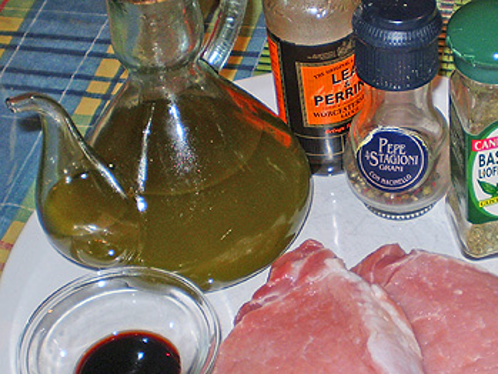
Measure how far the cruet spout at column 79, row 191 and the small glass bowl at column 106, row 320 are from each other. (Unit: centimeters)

6.3

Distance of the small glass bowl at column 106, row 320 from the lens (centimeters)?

57.6

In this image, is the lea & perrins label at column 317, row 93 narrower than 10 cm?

yes

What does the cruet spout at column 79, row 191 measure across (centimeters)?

3.6

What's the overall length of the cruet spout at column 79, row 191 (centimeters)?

8.0

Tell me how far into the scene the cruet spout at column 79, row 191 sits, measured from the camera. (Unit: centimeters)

54.6

